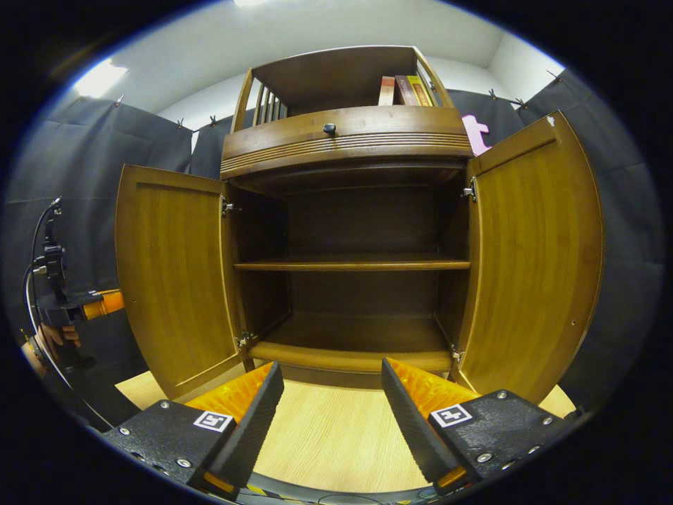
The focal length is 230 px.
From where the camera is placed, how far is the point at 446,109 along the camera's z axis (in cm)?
36.9

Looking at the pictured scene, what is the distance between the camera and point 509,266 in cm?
27.2

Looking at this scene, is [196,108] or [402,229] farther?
[196,108]

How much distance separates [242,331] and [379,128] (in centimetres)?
69.1

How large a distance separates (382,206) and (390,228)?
3.83 inches

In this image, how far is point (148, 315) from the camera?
0.956 feet

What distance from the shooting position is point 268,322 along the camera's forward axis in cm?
73.1

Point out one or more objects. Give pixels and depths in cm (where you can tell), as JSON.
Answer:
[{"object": "brown shoe cabinet", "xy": [349, 144], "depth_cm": 42.1}, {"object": "light wooden floor", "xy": [328, 435]}]

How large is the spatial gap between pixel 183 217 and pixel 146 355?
0.330 m

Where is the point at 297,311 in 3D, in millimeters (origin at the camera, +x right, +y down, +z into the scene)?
(-167, 292, 937)

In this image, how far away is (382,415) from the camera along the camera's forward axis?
0.394 m

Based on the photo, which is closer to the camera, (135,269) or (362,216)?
(135,269)

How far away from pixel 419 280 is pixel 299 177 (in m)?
0.612

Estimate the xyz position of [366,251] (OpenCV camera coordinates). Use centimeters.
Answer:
(11.4, -0.5, 85.0)

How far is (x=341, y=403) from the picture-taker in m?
0.455

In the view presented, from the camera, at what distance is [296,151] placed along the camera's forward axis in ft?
1.457

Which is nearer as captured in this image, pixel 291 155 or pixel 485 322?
pixel 485 322

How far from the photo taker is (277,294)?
2.677 feet
